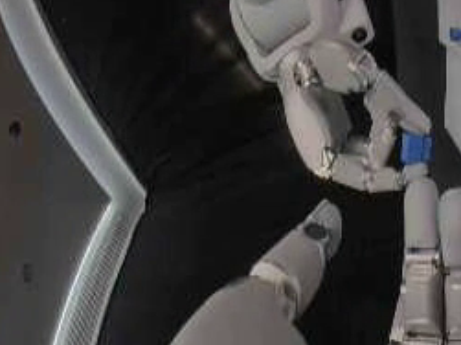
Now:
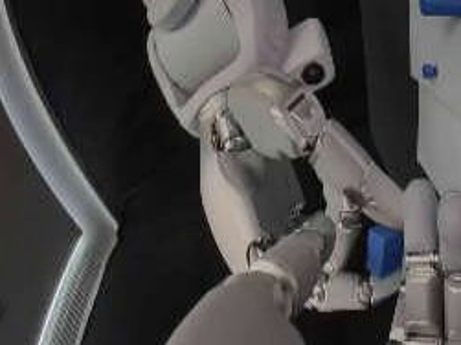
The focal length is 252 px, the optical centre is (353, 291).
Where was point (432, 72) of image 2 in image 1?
[459, 35]
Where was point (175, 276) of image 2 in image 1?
[202, 240]
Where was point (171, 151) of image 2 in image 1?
[199, 120]
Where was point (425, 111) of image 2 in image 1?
[452, 74]
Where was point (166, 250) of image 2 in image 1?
[193, 216]
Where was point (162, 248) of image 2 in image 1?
[190, 214]
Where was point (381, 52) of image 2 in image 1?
[409, 19]
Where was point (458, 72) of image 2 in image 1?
out of view
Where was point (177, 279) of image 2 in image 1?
[204, 244]
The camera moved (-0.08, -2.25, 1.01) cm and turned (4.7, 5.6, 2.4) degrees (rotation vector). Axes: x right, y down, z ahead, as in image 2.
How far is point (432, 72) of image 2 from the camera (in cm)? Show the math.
Same point in image 1: (459, 35)
Lens distortion: too large to triangulate
Estimated depth ≈ 21.9 cm
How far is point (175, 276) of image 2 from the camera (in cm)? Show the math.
Same point in image 1: (202, 240)
Lens distortion: too large to triangulate
Estimated depth ≈ 115.4 cm
